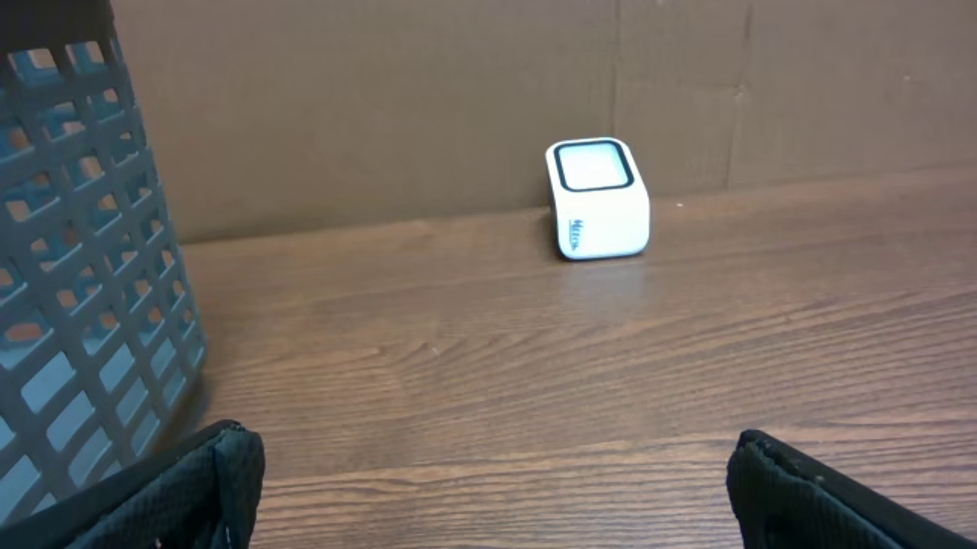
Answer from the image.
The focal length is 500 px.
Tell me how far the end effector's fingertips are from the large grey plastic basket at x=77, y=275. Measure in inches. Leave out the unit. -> 9.1
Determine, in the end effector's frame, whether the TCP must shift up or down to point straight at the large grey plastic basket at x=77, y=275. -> down
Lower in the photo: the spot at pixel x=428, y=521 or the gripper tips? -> the spot at pixel x=428, y=521
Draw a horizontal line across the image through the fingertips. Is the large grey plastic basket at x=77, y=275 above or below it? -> above
